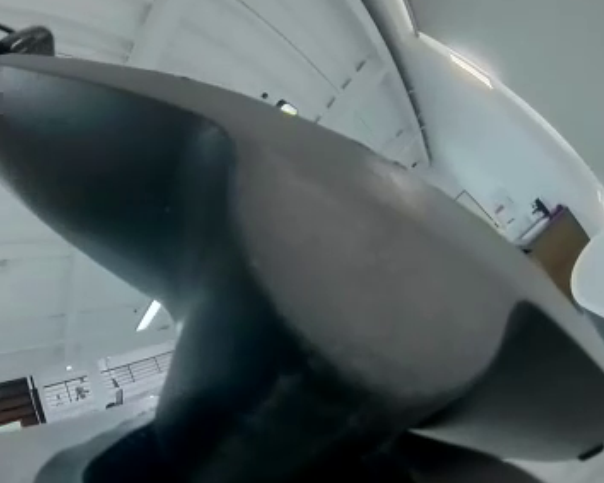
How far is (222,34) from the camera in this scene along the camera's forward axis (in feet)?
5.199

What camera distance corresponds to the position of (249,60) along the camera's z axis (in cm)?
189.8

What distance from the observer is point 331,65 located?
8.160ft

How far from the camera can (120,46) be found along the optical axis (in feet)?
3.813

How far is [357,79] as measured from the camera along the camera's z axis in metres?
2.769

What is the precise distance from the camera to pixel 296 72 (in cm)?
228.5
